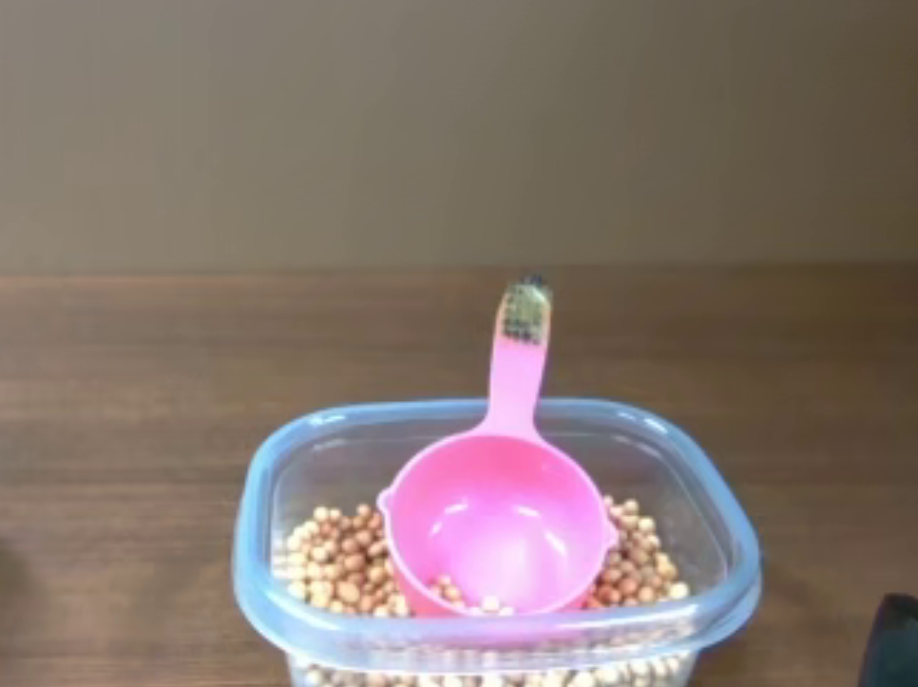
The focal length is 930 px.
**Operator check: the pink scoop left or right of TCP?**
Easy: right.

**How far is the pink scoop in front of your fingers, counting only the gripper's forward direction (centimeters)?**
That'd be 20.1 cm.

